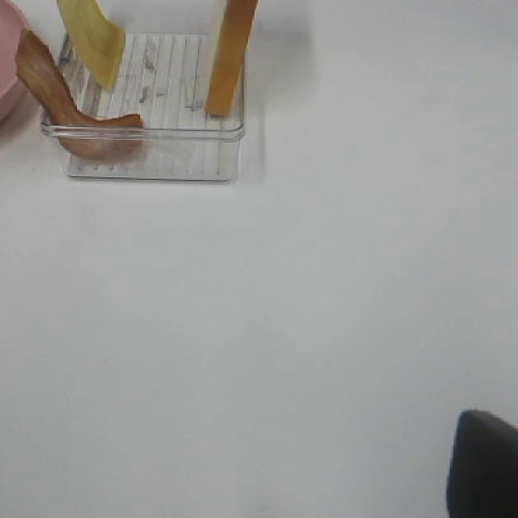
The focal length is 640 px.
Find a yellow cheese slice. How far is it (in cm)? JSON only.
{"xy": [234, 32], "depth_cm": 42.2}
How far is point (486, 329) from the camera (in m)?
0.377
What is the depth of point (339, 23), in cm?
54.9
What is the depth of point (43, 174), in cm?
45.2
